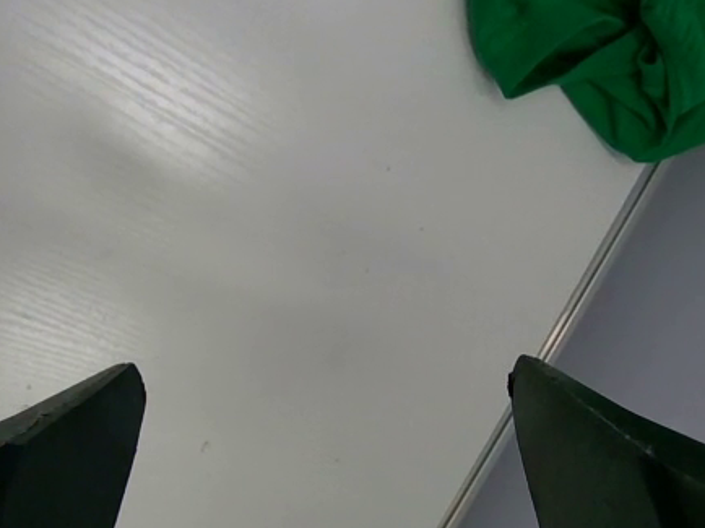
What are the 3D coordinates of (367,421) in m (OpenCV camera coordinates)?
(0.009, 0.094, 0.382)

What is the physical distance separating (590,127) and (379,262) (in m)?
0.159

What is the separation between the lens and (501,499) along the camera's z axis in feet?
1.523

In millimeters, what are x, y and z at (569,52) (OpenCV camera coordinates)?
(113, -110, 339)

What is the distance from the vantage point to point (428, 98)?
335 mm

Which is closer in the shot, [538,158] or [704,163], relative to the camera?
[538,158]

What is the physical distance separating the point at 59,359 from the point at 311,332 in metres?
0.125

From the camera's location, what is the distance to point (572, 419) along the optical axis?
10.9cm

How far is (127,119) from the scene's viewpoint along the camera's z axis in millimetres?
271

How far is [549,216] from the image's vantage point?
401 mm

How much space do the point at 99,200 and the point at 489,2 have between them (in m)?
0.205

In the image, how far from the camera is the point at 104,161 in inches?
10.68

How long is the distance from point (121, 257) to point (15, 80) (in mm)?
82

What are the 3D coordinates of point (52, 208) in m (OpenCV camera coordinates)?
(-0.125, -0.023, 0.267)

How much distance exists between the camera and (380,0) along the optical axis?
1.010ft

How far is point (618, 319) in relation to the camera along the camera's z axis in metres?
0.452

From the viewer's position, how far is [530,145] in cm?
37.6

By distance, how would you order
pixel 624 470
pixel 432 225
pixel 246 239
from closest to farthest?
pixel 624 470 → pixel 246 239 → pixel 432 225

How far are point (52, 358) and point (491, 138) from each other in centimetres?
25.2

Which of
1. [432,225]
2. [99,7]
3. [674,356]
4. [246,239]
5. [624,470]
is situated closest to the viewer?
[624,470]

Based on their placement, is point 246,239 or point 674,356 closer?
point 246,239

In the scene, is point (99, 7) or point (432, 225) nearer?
point (99, 7)

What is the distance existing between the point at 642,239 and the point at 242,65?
12.44 inches
